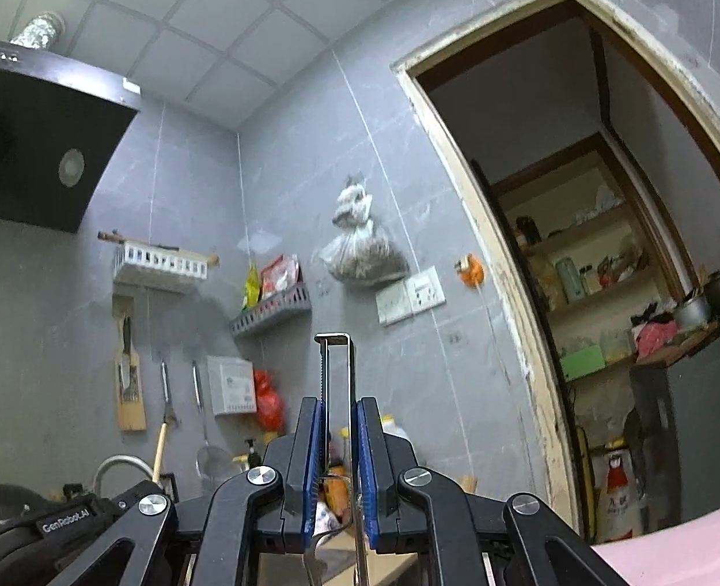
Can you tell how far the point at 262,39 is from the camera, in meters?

1.059 m

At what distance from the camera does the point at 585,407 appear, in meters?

1.542 m

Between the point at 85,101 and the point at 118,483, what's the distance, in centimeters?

78.7 cm

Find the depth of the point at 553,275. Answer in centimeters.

178.1 cm

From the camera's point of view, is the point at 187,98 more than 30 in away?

yes

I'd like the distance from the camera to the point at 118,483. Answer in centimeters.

56.9 cm

